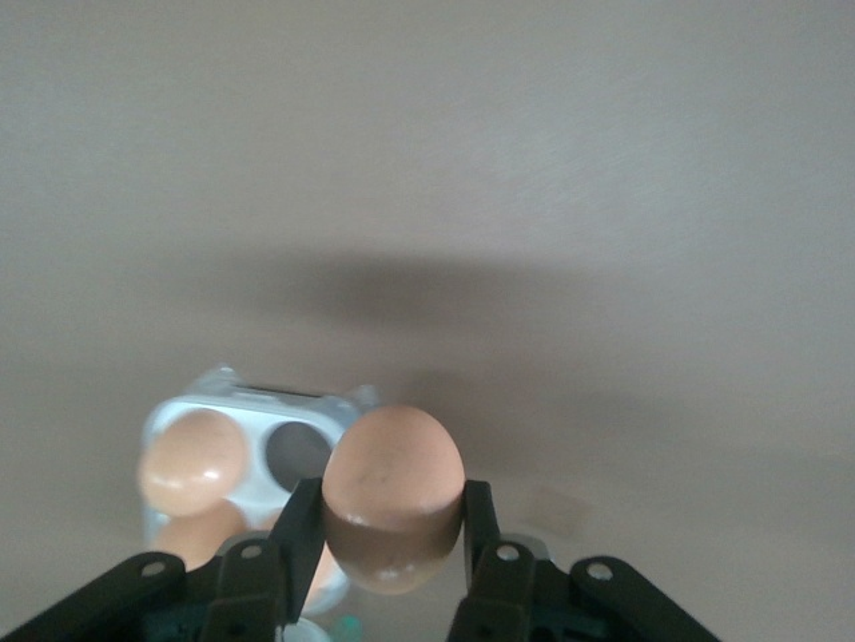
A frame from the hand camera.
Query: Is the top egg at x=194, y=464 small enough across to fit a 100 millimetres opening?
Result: yes
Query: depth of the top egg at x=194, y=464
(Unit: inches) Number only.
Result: 8.8
